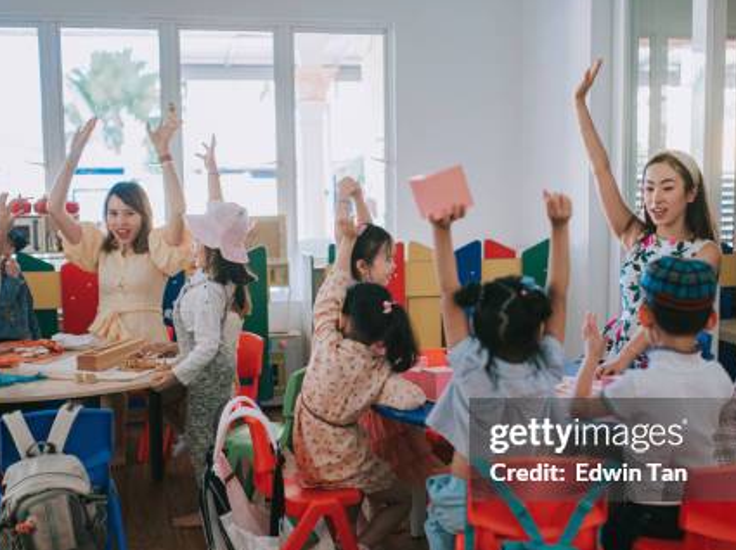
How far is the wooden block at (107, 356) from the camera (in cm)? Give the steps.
Opposite edges: (76, 363), (145, 345)
True span ≈ 28.3 cm
Apparent span = √((145 - 76)² + (363 - 345)²) = 71 px
Focal length ≈ 920 px
Distance from the camera = focal length × true span / apparent span = 920 × 28.3 / 71 = 366.7 cm
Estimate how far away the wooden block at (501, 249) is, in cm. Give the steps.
Opposite edges: (483, 251), (516, 251)
True span ≈ 22.6 cm
Apparent span = 516 - 483 = 33 px
Distance from the camera = focal length × true span / apparent span = 920 × 22.6 / 33 = 630.1 cm
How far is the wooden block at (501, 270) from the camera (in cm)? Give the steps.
Opposite edges: (481, 270), (521, 268)
True span ≈ 25.9 cm
Apparent span = √((521 - 481)² + (270 - 268)²) = 40 px
Distance from the camera = focal length × true span / apparent span = 920 × 25.9 / 40 = 595.7 cm
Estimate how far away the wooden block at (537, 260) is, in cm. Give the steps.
Opposite edges: (542, 239), (541, 287)
True span ≈ 31.4 cm
Apparent span = √((542 - 541)² + (287 - 239)²) = 48 px
Distance from the camera = focal length × true span / apparent span = 920 × 31.4 / 48 = 601.8 cm
